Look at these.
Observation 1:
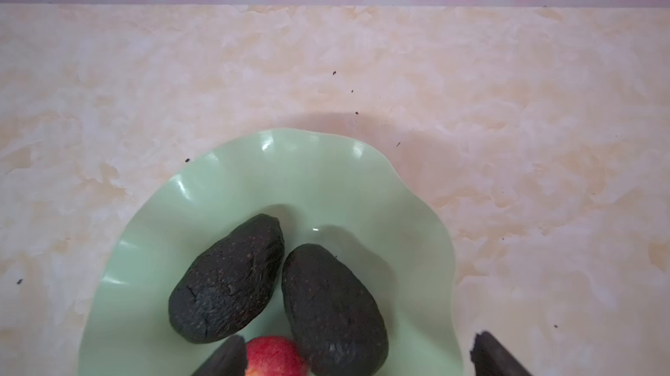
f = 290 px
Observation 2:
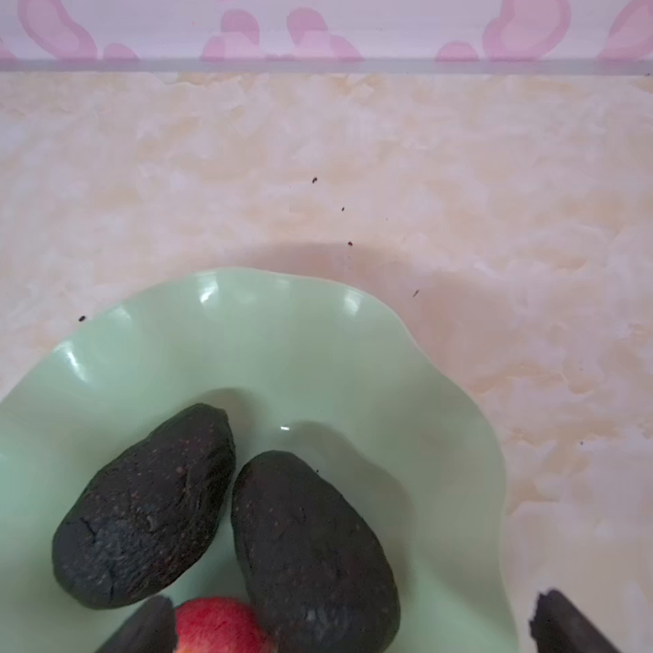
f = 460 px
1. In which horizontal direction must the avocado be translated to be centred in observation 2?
Right.
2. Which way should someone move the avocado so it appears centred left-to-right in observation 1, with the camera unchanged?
Right.
